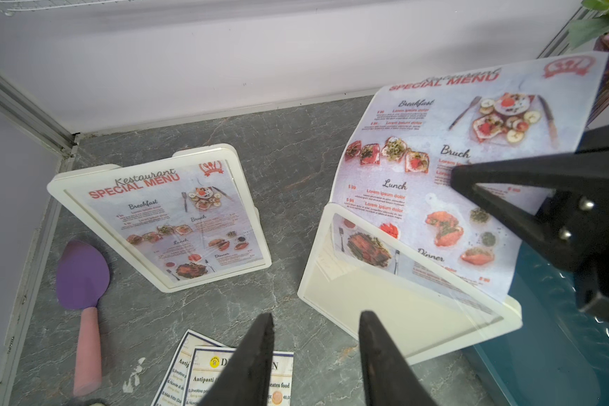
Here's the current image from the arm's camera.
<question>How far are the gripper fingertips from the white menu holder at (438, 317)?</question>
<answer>0.171 metres.</answer>
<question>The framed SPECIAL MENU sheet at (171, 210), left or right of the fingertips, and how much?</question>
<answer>Left by 0.154 metres.</answer>
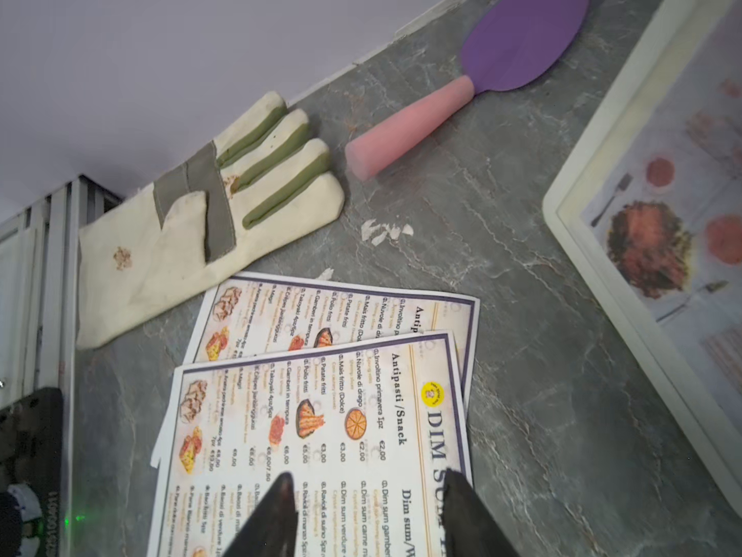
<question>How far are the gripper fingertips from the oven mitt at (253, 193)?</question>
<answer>0.238 metres.</answer>
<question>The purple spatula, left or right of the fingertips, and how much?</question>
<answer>Right by 0.106 metres.</answer>
